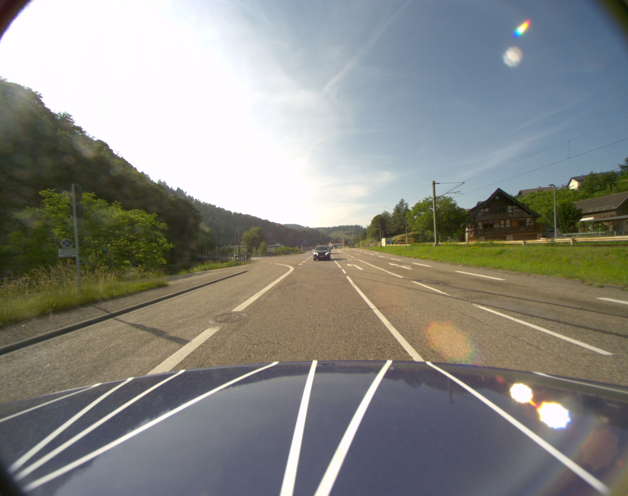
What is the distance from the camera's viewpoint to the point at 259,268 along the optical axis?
18.4m

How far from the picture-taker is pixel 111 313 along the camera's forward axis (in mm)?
5787

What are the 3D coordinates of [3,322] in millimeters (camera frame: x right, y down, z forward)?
(-6452, 1493, 4564)

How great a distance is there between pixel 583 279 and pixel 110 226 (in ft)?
79.3

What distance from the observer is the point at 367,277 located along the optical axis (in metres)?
11.0

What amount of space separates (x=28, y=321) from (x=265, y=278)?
8020 millimetres

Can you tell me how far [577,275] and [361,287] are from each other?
8.14m

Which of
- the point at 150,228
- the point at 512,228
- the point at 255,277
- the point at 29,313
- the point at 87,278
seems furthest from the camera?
the point at 512,228

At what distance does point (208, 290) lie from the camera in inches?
350

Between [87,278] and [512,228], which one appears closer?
[87,278]

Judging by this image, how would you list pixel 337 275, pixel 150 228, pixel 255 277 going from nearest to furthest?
1. pixel 337 275
2. pixel 255 277
3. pixel 150 228

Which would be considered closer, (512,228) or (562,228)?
(562,228)

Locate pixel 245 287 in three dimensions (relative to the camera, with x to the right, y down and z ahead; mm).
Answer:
(-2993, 1594, 9509)

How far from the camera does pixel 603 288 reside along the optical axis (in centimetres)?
692

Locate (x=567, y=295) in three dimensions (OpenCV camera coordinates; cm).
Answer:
(757, 135, 663)

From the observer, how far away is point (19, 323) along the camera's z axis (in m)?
4.78

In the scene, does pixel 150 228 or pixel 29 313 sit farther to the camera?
pixel 150 228

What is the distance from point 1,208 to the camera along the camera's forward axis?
40.9 m

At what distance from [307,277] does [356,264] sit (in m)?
7.70

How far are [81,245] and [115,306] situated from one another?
1397cm

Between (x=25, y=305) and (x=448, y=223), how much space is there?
192 ft

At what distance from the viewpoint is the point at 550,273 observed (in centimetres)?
913

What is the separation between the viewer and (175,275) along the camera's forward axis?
1841 centimetres
